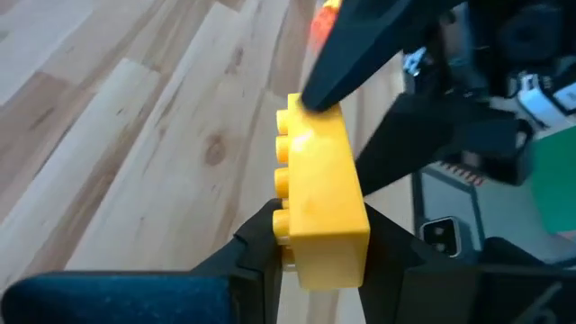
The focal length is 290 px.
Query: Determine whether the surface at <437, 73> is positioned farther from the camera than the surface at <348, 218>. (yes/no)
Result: yes
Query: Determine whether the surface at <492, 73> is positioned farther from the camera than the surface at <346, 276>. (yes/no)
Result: yes
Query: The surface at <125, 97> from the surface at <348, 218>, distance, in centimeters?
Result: ~25.4cm
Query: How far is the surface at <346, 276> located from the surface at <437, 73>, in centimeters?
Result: ~10.1cm
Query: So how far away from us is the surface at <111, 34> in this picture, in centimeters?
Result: ~27.5cm
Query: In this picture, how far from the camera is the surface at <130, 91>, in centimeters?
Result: ~26.0cm
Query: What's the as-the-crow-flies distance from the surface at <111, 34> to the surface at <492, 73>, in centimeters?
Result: ~31.0cm
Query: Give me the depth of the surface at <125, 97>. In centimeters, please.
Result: ~25.6cm
